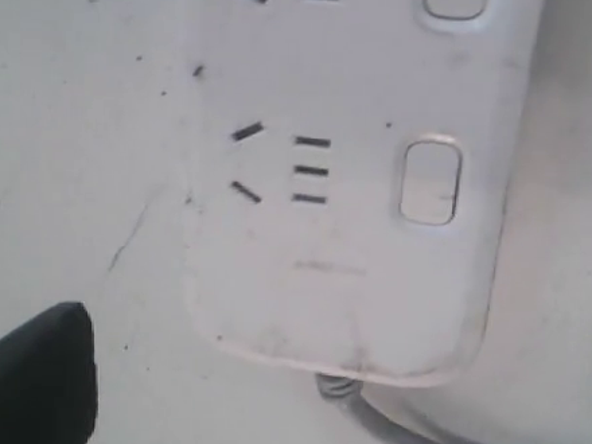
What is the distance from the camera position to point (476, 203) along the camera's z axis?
0.431 feet

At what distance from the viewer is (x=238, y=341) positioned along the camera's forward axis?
16.0 centimetres

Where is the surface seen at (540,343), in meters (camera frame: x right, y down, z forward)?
(0.063, 0.031, 0.171)

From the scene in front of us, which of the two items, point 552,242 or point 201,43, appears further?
point 552,242

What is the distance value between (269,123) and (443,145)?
3.6 cm

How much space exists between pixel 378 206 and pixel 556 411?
84mm

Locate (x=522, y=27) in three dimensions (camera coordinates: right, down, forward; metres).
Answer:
(0.041, -0.035, 0.116)

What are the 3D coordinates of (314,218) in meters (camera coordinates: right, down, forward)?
(0.004, -0.001, 0.142)

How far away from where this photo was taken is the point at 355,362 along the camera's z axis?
0.502 ft

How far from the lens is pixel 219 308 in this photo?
15.8 centimetres

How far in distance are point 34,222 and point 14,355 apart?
0.11 meters

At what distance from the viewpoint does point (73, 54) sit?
178 millimetres

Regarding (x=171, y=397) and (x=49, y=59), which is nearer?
(x=49, y=59)

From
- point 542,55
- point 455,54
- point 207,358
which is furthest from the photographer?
point 207,358

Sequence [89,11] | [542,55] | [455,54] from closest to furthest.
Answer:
1. [455,54]
2. [542,55]
3. [89,11]

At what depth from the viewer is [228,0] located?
0.13 meters

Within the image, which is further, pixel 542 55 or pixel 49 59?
pixel 49 59

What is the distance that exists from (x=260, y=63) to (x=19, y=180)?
10.2 cm

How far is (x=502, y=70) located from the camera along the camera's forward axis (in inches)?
4.72

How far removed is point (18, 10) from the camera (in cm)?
17.8

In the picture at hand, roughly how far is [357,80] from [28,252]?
12.9 centimetres

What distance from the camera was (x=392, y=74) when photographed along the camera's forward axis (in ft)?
0.41

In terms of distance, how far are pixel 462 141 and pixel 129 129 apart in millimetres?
95
